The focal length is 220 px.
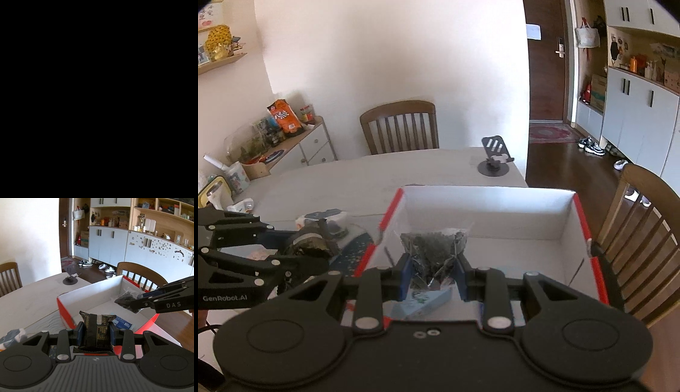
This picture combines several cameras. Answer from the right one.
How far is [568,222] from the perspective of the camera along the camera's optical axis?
0.992 ft

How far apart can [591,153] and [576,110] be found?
762 millimetres

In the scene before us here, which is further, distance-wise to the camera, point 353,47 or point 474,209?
point 353,47

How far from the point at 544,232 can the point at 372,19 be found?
1.252 meters

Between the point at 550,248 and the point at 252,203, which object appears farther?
the point at 252,203

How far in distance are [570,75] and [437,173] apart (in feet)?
8.960

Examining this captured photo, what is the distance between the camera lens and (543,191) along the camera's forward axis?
298 mm

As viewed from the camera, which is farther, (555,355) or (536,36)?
(536,36)

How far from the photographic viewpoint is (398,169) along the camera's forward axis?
616 mm

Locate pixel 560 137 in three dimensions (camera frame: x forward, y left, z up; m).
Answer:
(2.220, -1.464, 0.803)

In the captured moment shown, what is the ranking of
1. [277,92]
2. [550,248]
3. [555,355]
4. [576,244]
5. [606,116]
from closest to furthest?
[555,355] → [576,244] → [550,248] → [277,92] → [606,116]

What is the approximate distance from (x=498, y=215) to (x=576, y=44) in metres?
2.839

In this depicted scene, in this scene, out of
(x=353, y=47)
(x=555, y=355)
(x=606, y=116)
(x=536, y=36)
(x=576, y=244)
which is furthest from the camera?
(x=536, y=36)

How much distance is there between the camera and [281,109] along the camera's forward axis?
960 mm

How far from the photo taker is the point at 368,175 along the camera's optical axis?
0.616 m

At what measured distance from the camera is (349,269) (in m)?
0.372

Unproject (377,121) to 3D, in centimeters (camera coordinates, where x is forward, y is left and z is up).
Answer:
(121.3, 33.2, 49.6)

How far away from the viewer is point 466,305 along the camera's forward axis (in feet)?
0.951

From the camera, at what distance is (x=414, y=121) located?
121.6cm

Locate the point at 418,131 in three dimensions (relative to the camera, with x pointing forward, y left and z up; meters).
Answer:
(1.253, 0.091, 0.441)

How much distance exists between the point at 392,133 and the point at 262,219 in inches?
36.50

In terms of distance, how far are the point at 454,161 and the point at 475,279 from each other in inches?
20.97

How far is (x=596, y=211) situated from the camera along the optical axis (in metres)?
1.344
